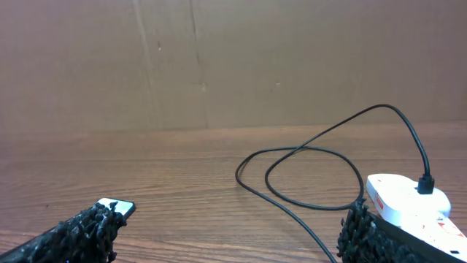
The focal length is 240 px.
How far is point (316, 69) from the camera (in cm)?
54.2
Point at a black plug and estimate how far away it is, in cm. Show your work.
Position in the image: (425, 187)
Edge pixels: (425, 193), (427, 175)
Span in the image = √((427 - 425)² + (193 - 175)²) = 18 px
Actual span ≈ 2.2 cm
Depth = focal length · actual span / span in the image = 240 · 2.2 / 18 = 29.3 cm
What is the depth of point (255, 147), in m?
0.521
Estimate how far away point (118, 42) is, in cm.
59.4
